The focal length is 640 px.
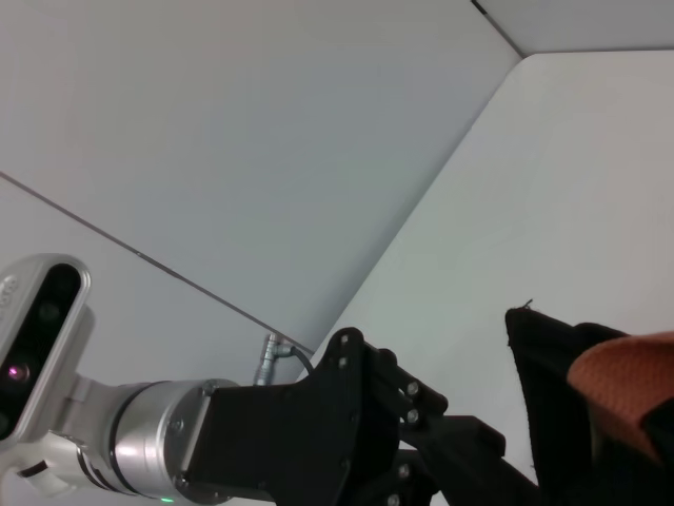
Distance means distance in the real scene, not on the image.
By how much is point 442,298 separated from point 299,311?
214 millimetres

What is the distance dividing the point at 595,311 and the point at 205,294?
16.47 inches

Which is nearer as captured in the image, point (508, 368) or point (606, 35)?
point (508, 368)

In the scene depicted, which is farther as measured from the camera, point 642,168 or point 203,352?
point 203,352

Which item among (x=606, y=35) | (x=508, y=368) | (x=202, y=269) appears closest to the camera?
(x=508, y=368)

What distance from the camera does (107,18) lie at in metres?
0.60

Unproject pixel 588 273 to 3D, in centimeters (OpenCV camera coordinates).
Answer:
(18.6, 1.5, 49.2)

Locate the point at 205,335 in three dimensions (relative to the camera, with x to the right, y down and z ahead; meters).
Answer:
(-0.158, 0.093, 0.727)

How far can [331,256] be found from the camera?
756 mm

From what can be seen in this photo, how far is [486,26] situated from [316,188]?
270 mm

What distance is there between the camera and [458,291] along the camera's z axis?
23.49 inches

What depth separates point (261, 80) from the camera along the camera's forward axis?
2.190ft

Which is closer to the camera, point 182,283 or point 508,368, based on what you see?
point 508,368

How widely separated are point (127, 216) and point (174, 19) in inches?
7.89

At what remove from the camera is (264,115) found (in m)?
0.68

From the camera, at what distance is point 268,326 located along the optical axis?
29.64 inches

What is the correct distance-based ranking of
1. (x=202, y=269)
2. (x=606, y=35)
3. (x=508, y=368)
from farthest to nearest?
(x=202, y=269) > (x=606, y=35) > (x=508, y=368)

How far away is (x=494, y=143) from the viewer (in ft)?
2.25

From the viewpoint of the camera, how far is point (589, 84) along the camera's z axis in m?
0.62

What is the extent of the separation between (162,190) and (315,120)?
180 millimetres

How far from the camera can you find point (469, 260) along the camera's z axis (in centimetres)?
60.9

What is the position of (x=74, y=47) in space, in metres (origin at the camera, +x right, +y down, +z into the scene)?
(-0.251, -0.191, 0.597)

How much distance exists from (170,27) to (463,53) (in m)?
0.33
